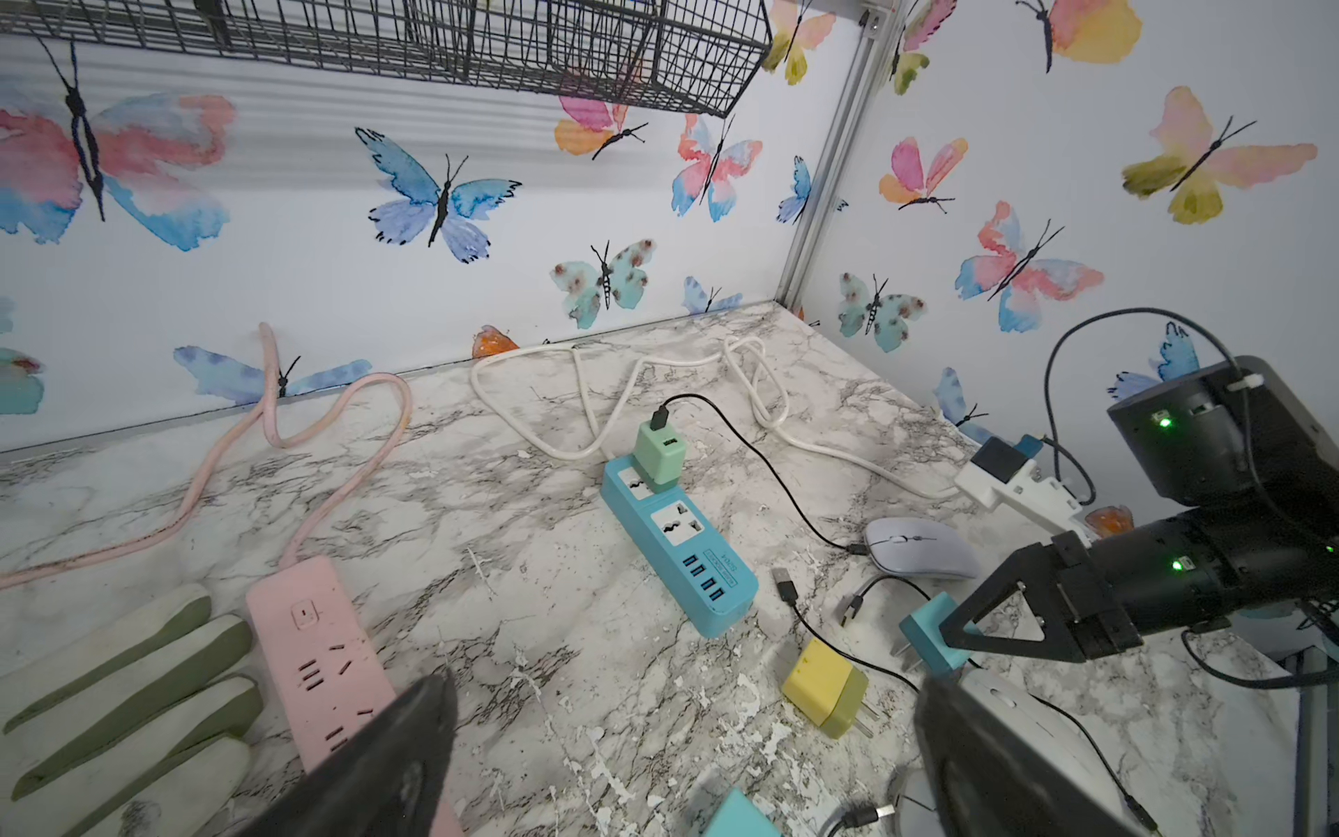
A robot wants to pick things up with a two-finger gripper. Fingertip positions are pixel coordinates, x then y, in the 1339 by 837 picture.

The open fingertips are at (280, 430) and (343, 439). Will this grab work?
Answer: Yes

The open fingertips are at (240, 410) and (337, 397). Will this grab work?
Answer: No

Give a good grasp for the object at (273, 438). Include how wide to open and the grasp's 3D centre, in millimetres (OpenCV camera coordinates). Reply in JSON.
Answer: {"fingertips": [[236, 465], [344, 443]], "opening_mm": 68, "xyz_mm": [-305, 20, 374]}

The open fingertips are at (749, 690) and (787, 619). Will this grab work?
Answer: No

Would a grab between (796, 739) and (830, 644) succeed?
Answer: Yes

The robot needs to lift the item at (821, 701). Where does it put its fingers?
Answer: [[778, 658], [862, 729]]

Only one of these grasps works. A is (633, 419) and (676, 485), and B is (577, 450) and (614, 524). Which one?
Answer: A

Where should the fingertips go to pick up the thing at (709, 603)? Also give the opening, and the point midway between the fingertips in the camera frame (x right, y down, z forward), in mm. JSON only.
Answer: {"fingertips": [[632, 420], [685, 481]], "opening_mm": 76, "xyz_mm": [-15, 18, 392]}

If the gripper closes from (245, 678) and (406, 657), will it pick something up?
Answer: Yes

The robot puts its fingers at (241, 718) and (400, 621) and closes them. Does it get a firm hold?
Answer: Yes

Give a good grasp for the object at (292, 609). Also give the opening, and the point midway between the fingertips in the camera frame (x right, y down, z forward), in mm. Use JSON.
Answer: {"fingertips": [[259, 698], [386, 626]], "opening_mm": 64, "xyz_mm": [-207, 130, 278]}

